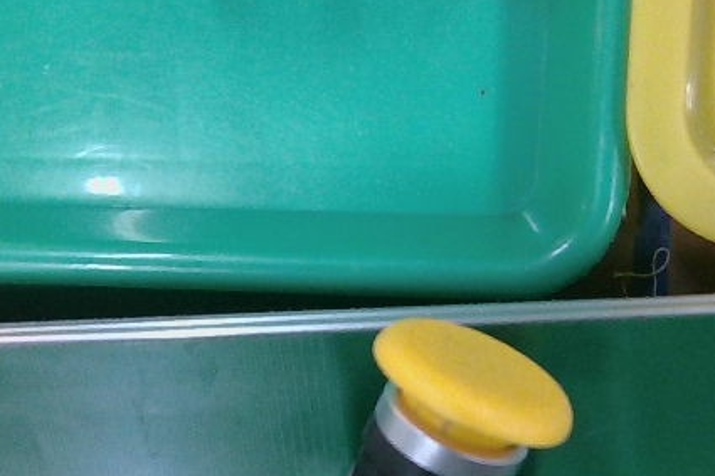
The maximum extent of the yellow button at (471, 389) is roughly 0.040 m.
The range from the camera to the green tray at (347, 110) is 0.225 m.
